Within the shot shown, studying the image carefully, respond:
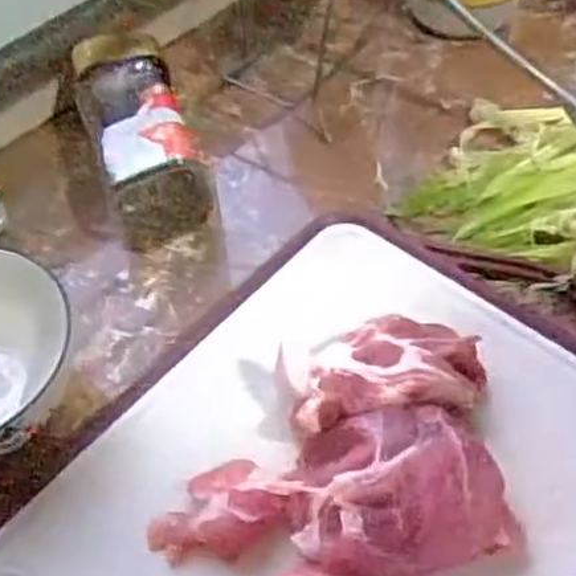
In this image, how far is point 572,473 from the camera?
435mm

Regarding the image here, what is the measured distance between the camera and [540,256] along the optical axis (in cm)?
51.6

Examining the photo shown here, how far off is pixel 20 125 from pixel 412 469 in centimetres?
39.0

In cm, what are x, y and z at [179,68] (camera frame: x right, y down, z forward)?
(-8.7, -17.5, 66.4)

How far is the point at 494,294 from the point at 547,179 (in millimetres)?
98

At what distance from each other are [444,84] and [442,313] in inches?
9.08

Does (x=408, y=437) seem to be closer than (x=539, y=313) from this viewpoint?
Yes

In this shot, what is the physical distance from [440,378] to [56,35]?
1.076ft

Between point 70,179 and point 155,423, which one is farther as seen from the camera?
point 70,179

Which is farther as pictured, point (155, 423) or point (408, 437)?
point (155, 423)

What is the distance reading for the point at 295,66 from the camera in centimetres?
65.8

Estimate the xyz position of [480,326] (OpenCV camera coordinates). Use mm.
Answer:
(113, 23, 489)

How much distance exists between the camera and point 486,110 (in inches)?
23.88

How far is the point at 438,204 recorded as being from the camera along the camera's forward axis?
0.562 metres

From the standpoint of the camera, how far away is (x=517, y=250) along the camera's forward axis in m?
0.521

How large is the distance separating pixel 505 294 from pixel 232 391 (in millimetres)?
178

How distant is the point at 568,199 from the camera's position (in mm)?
547

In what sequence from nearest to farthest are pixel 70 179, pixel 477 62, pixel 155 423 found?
pixel 155 423
pixel 70 179
pixel 477 62

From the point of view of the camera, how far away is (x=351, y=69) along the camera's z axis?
2.162 ft

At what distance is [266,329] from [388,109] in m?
0.238

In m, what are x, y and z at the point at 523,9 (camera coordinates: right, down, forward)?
(0.192, -0.226, 0.685)

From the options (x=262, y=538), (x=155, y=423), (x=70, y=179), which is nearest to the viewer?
(x=262, y=538)

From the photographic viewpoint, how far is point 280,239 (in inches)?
21.73
